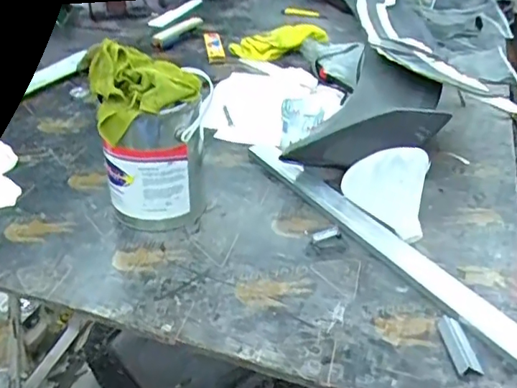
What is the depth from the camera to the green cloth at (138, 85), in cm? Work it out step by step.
Opposite edges: (89, 86), (202, 86)
Real size parallel to the image plane ~ 17.8 cm
Size in the image = 202 - 89 = 113 px
Focal length ~ 550 px
Depth = focal length * real size / size in the image = 550 * 17.8 / 113 = 86.6 cm
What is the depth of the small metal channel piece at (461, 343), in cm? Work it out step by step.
Opposite edges: (443, 315), (483, 374)
Real size parallel to the image plane ~ 9.1 cm
Size in the image = sqrt((483 - 443)**2 + (374 - 315)**2) = 71 px
Depth = focal length * real size / size in the image = 550 * 9.1 / 71 = 70.5 cm
